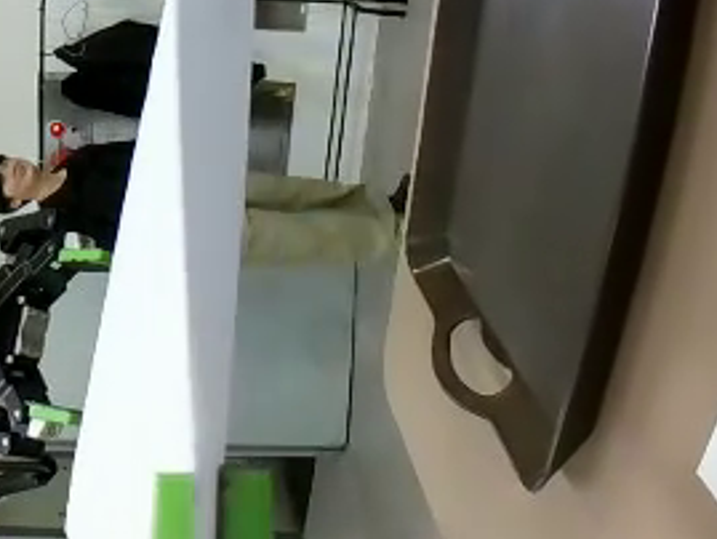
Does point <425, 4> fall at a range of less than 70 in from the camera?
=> no
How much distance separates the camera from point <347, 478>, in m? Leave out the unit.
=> 4.610
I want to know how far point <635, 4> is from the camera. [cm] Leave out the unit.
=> 43.7
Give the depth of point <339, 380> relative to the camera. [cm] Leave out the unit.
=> 483.7
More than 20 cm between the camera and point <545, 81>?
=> yes
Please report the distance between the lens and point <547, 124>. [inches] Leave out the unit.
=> 21.3
